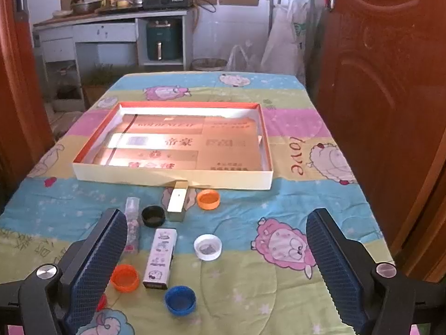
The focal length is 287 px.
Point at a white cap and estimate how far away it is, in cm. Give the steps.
Location: (207, 246)
Edges: (193, 247), (222, 247)
Size in the image = 222 - 193 = 29 px
True size ≈ 3.2 cm
Depth = focal length * true size / size in the image = 287 * 3.2 / 29 = 31.7 cm
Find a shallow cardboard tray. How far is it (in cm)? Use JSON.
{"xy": [173, 180], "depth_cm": 39.6}
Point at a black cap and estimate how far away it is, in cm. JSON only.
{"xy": [152, 215], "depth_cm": 35.2}
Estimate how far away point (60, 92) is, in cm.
210.2
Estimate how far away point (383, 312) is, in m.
0.054
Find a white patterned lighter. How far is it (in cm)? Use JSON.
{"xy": [160, 257], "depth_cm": 28.6}
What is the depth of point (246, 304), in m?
0.247
